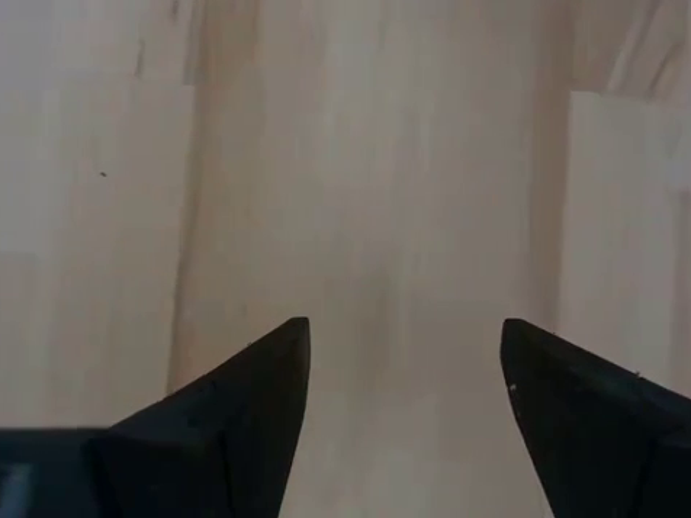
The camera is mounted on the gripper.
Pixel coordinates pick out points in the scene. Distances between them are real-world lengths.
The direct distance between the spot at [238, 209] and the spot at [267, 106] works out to 4.0 centimetres.
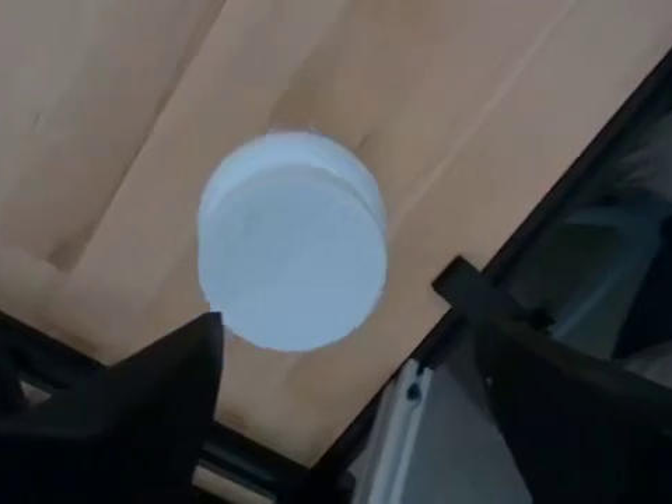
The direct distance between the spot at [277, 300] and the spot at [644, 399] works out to 9.0 centimetres.
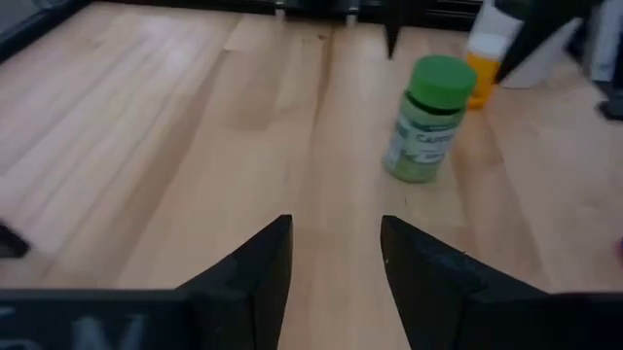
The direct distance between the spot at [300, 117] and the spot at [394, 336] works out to 22.4 centimetres.
